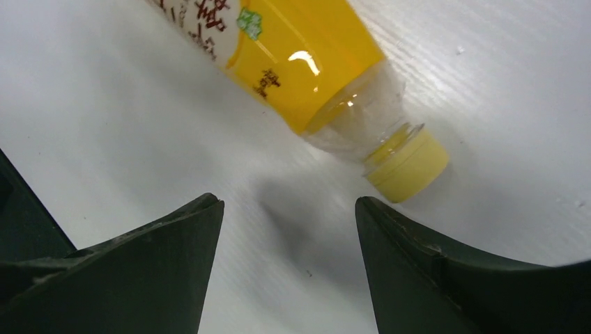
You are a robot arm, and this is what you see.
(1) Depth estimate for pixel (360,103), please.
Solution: Roughly 110 millimeters
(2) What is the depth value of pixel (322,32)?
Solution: Roughly 99 millimeters
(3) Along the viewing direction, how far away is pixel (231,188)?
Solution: Roughly 179 millimeters
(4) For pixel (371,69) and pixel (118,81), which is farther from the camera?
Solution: Pixel (118,81)
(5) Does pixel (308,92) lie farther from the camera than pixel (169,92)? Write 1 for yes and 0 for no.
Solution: 0
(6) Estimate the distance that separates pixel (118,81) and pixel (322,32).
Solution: Roughly 167 millimeters
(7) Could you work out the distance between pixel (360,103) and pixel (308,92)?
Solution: Roughly 20 millimeters
